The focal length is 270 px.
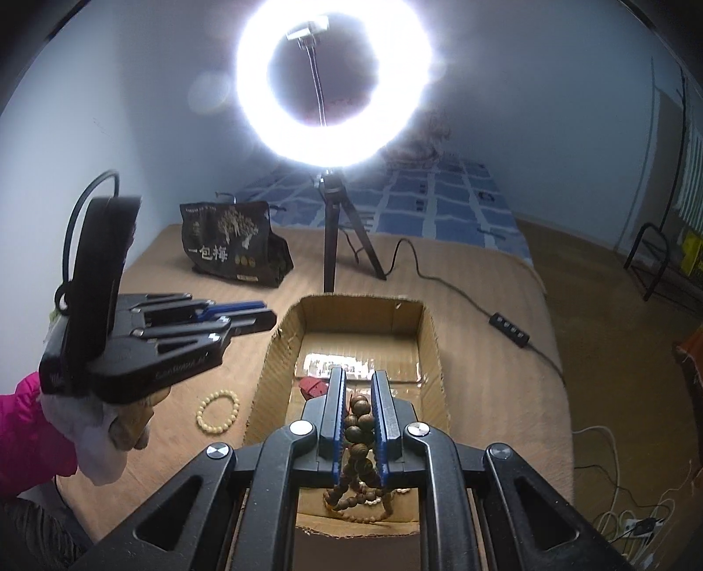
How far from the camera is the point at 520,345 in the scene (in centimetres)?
34.0

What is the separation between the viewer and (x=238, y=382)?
32.2 cm

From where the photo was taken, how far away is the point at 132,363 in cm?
9.9

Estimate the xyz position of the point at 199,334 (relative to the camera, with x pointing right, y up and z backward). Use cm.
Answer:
(-9.4, -1.8, -14.5)

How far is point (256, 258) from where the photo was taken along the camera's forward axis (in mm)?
428

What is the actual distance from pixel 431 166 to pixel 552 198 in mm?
906

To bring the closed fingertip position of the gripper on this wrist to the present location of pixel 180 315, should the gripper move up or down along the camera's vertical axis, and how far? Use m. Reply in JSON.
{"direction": "up", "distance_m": 0.029}

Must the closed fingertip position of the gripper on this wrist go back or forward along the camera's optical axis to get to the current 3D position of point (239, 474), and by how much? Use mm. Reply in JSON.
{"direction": "back", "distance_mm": 72}

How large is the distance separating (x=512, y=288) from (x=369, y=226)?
360mm

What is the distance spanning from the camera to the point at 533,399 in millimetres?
280

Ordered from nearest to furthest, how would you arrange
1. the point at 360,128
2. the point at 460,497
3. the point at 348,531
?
the point at 460,497, the point at 348,531, the point at 360,128

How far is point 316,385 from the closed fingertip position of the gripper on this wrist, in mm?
134

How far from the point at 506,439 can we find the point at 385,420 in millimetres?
266

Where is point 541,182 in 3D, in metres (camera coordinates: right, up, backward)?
(1.133, 0.744, -1.219)

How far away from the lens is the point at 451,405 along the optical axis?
0.290m

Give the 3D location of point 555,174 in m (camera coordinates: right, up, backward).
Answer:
(1.209, 0.789, -1.142)

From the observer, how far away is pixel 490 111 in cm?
105.5

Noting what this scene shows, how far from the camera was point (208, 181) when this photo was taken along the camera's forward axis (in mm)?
787

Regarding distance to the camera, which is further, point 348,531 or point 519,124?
point 519,124

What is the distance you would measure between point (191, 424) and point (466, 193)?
0.996 meters

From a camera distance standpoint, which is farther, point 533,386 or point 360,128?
point 533,386

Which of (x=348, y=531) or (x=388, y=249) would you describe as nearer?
(x=348, y=531)

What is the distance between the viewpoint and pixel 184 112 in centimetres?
56.6

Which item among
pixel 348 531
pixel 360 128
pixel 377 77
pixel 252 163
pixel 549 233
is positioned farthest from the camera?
pixel 549 233

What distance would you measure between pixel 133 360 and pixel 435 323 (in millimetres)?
370

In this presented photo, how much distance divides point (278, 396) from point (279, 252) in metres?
0.258

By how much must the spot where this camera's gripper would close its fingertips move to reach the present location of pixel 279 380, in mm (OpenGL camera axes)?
(-85, -48, -161)
